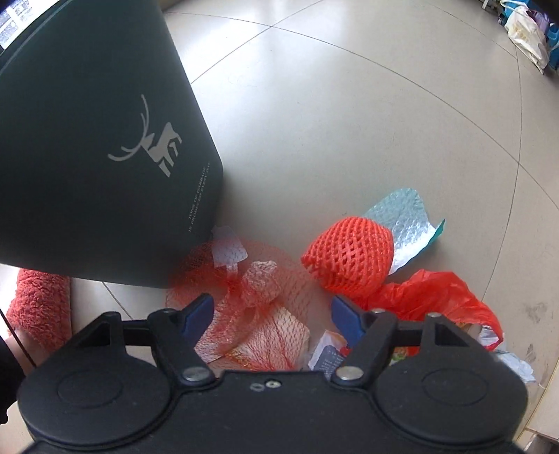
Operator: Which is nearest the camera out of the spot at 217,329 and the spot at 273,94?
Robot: Going with the spot at 217,329.
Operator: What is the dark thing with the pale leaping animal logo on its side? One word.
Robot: Bag
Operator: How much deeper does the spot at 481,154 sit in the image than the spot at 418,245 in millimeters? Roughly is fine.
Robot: Roughly 36 millimeters farther from the camera.
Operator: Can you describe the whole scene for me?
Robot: A black gripper is pointing down at a light tiled floor with thin dark joint lines. Red mesh and crumpled packaging are scattered in front of it, and a large dark container with an animal logo stands at the upper left. Part of another red item shows at the left edge, and there's some white and blue stuff in the top right corner.
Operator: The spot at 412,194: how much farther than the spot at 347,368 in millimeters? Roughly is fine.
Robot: That's about 186 millimeters.
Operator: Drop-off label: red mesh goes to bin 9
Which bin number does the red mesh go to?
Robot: Bin 9
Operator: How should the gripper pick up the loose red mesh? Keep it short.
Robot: Pinch a bunched section, lift slowly to avoid snagging.
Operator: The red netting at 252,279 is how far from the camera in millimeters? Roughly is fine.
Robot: Roughly 239 millimeters from the viewpoint.
